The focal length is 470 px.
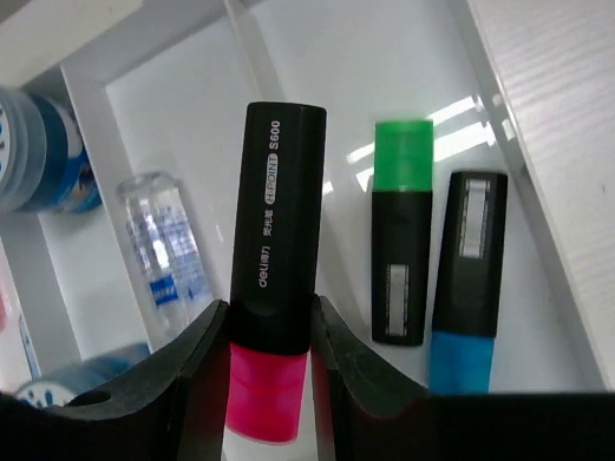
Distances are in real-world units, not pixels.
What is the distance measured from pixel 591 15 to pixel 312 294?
0.18 m

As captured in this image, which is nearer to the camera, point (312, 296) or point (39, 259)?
point (312, 296)

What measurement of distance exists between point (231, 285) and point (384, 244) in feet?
0.30

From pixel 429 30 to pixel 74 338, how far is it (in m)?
0.27

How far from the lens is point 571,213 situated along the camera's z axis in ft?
0.68

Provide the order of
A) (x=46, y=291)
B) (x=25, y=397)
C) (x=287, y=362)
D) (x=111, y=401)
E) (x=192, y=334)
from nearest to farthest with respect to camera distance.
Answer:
(x=111, y=401), (x=192, y=334), (x=287, y=362), (x=25, y=397), (x=46, y=291)

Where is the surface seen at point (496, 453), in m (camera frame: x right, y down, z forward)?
(0.012, 0.015, 0.031)

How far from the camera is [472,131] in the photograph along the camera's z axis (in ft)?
0.72

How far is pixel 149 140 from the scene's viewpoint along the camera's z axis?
0.27 meters

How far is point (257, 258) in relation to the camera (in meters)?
0.13

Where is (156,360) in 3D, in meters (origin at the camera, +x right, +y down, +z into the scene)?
(-0.030, 0.026, 0.091)

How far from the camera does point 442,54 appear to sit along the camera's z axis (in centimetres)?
22.3

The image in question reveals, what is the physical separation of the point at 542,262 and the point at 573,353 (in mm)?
41

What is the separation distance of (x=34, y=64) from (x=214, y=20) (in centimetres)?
13.7

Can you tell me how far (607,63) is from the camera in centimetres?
20.4

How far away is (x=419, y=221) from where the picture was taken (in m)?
0.21

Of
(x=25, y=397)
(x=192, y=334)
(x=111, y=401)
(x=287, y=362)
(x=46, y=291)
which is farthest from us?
(x=46, y=291)

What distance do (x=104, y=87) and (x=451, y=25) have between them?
199mm

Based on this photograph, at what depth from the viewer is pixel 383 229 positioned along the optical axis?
0.21 m

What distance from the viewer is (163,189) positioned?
24.6cm

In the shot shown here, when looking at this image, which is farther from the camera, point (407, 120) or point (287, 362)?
point (407, 120)

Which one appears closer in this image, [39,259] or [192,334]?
[192,334]

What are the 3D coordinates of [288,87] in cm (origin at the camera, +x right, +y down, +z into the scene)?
(-1.0, -7.4, 24.6)
